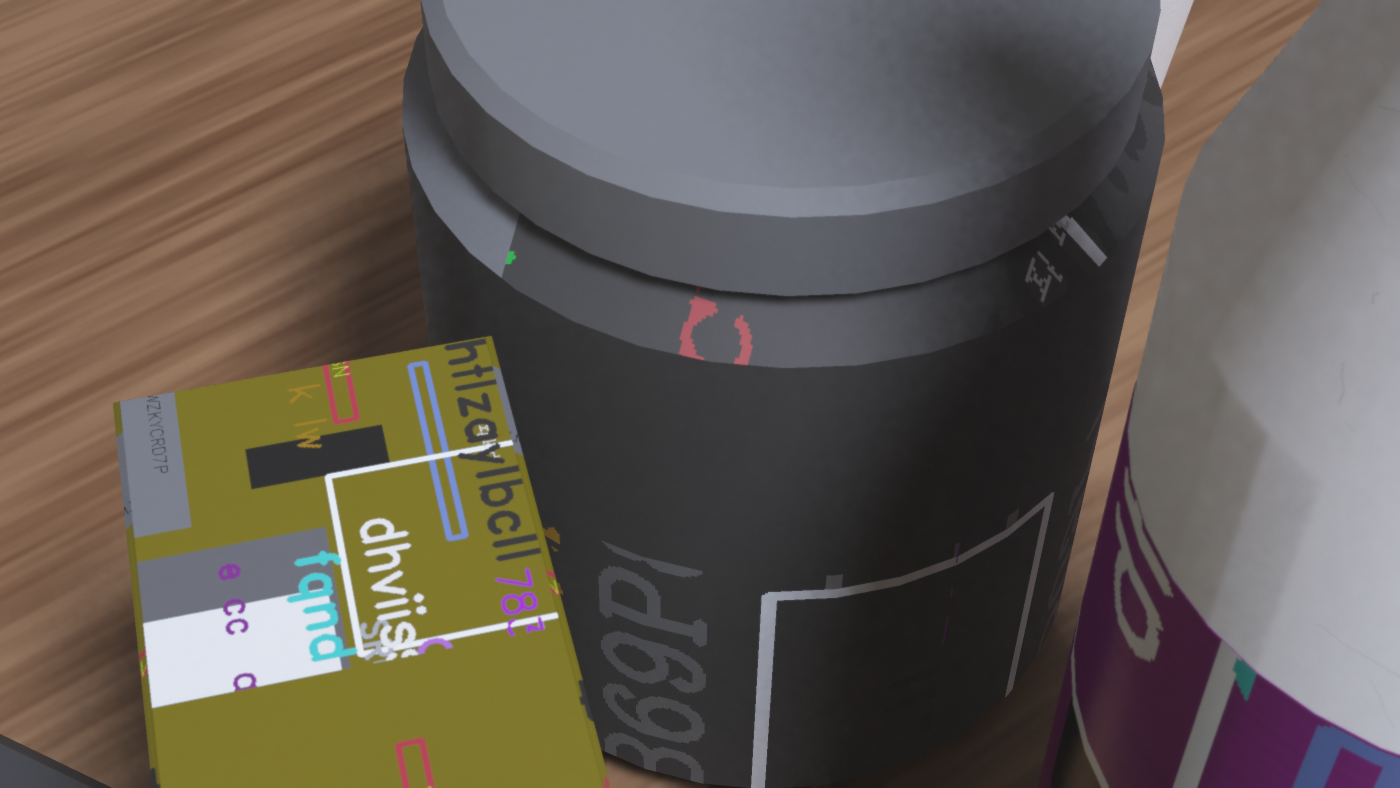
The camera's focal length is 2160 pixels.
Operator: Which one is closer up, pixel (552, 643) or pixel (1094, 382)?
Robot: pixel (552, 643)
Operator: I want the one farther from the camera, pixel (1355, 339) or pixel (982, 34).
Robot: pixel (982, 34)
Operator: What distance separates pixel (982, 34) from pixel (1355, 339)? Give it in cm. A rough figure will do. Leave out the unit.
Robot: 9
Operator: how far away is pixel (930, 42) from the camera in this shot
Give it in cm. A rough figure will do. Leave out the unit.
Robot: 23
Operator: Please tell me the depth of pixel (792, 202) as seen from the camera. Give it in cm. A rough figure will do. Leave out the unit.
Robot: 21
Operator: I need the actual distance from pixel (930, 42) to pixel (552, 643), not the on-screen one. Give it in cm. A rough figure will do. Leave out the unit.
Robot: 8
